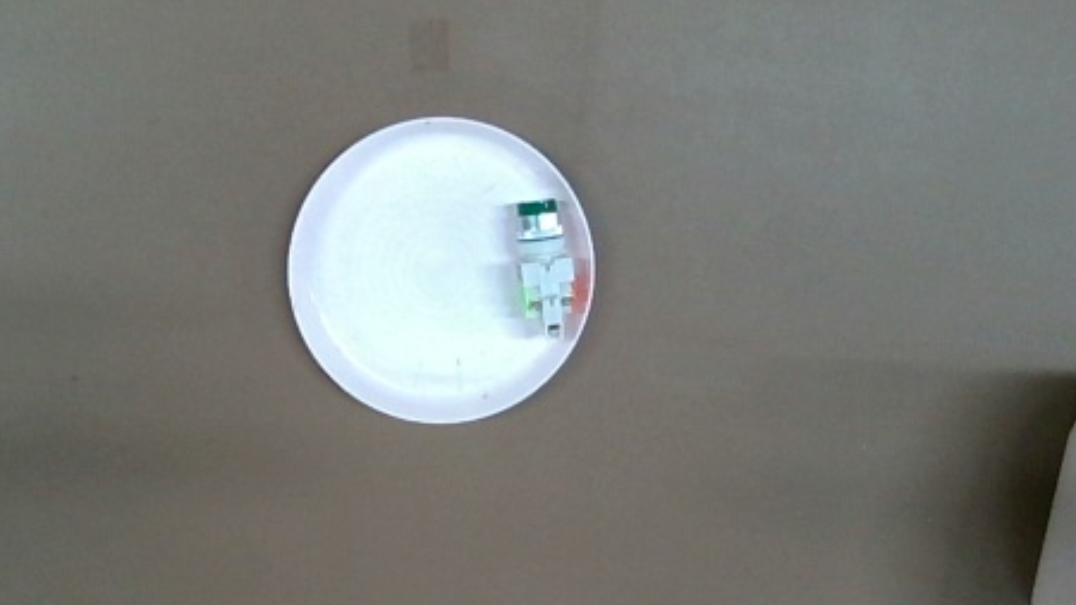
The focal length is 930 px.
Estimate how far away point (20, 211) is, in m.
0.56
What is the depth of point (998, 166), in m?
0.57
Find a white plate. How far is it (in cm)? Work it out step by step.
Pixel: (402, 252)
Edge pixels: (288, 270), (594, 270)
Size in the image = 594 - 288 = 306 px
Physical size ≈ 18.7 cm
Distance = focal length × physical size / size in the image = 930 × 18.7 / 306 = 56.8 cm
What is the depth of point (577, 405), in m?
0.59
